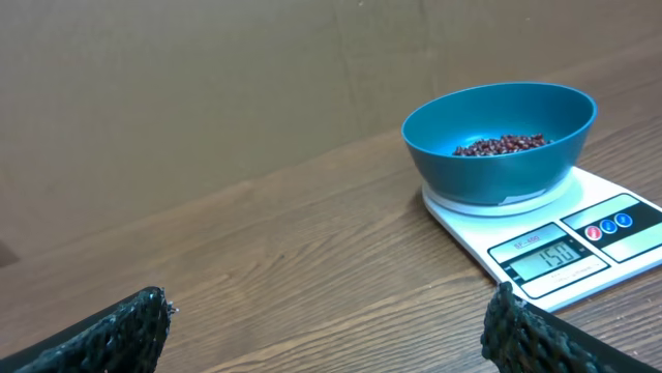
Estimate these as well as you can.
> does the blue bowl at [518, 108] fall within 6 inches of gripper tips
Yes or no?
No
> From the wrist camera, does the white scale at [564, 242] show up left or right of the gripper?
Right
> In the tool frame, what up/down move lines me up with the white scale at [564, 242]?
3.6 inches down
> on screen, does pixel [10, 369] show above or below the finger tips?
Below
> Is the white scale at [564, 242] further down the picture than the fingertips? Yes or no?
No
